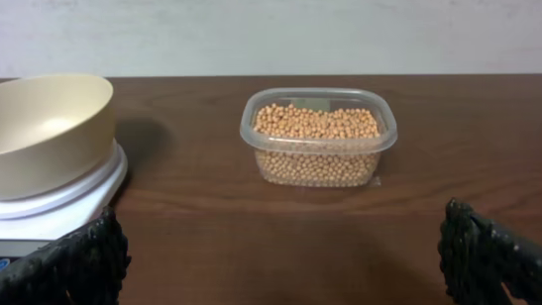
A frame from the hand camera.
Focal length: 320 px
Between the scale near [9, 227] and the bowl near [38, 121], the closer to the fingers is the scale.
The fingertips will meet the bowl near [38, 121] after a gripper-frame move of 28.3 cm left, 8.0 cm down and 27.0 cm forward.
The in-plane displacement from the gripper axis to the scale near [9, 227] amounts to 24.4 cm left and 13.3 cm down.
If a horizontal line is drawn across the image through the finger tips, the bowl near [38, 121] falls above it.
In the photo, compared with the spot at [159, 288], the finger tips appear higher.
